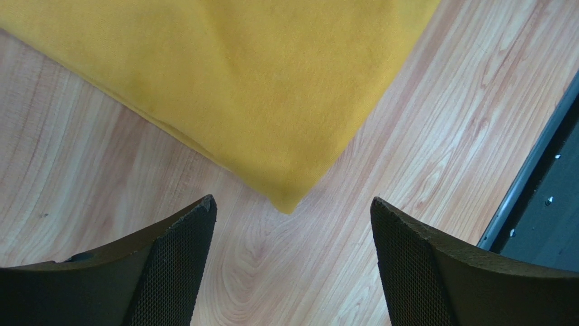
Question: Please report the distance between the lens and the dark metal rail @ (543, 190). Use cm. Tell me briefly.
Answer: Roughly 24.2 cm from the viewpoint.

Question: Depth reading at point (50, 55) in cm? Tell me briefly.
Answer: 12.9 cm or so.

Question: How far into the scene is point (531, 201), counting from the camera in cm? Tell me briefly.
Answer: Estimated at 24.3 cm.

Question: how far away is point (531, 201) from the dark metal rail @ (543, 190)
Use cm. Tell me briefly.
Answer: Estimated: 1.4 cm.

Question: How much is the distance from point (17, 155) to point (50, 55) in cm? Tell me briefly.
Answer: roughly 5.1 cm

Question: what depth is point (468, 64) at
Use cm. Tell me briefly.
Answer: Somewhere near 19.3 cm.

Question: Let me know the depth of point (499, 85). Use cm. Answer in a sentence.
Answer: The depth is 20.4 cm.

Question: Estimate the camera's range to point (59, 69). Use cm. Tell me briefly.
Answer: 13.4 cm or so.

